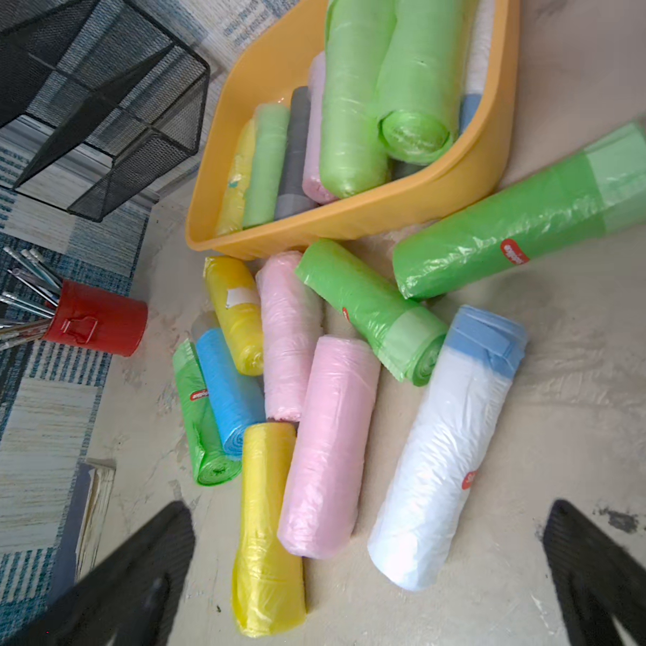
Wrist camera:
Prompt: For the green roll seen at <597, 194> and the pink roll seen at <324, 478>, which is farther from the gripper's fingertips?
A) the green roll B) the pink roll
Response: A

Prompt: Which side of the frame must the yellow roll seen at <267, 570> be shifted toward so it is in line with the gripper?
A) right B) left
Response: A

Prompt: For reaching the yellow roll seen at <267, 570>, does the green roll seen at <597, 194> go up or down in the picture?
A) up B) down
Response: B

